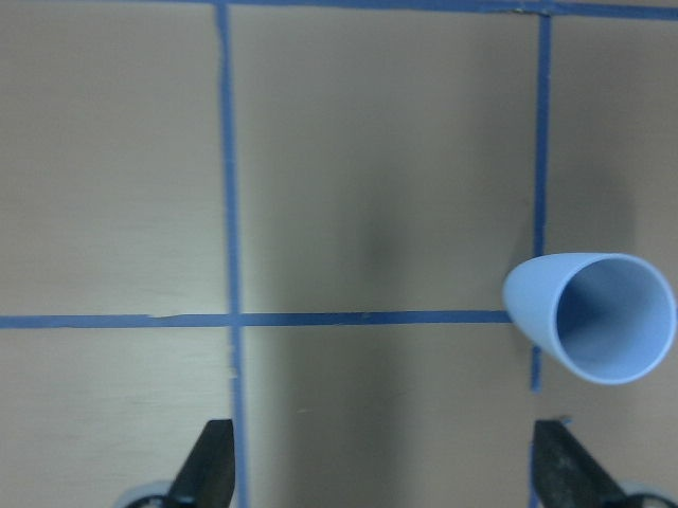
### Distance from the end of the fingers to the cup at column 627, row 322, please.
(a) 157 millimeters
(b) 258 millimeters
b

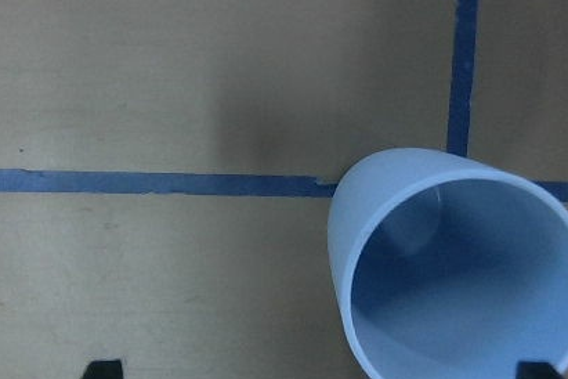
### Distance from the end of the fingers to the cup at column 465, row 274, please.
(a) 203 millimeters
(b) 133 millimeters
b

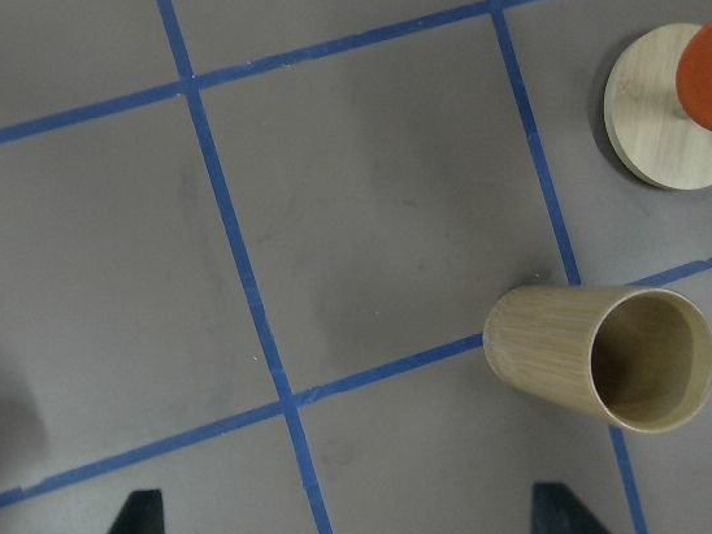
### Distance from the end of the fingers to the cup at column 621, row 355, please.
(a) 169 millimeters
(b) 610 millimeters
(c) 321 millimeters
c

